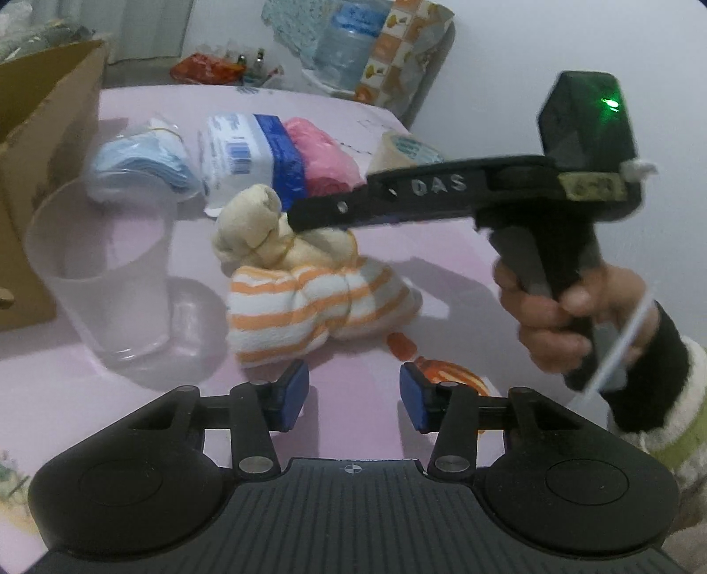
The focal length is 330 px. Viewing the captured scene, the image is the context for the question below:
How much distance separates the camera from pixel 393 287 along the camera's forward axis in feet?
0.604

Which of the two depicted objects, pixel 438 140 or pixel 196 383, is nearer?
pixel 196 383

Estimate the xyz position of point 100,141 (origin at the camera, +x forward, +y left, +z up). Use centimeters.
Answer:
(24.5, 26.9, 15.8)

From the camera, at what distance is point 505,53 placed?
66.0cm

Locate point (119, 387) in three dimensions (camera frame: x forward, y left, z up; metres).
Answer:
(0.132, 0.120, -0.049)

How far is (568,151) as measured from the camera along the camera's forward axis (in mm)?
126

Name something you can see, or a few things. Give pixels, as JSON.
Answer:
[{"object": "clear plastic cup", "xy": [102, 274]}]

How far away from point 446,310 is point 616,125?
0.605ft

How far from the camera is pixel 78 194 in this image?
0.633 feet

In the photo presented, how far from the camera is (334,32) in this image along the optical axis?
87.1cm

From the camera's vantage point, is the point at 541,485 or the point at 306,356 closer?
the point at 541,485

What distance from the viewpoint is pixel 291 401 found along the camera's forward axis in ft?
0.344

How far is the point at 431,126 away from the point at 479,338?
92.4 centimetres

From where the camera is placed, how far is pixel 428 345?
0.223 m

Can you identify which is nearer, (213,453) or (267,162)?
(213,453)

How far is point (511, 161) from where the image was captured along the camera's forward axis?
0.111m

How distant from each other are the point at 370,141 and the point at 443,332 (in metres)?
0.311

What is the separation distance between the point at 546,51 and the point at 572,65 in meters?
0.085
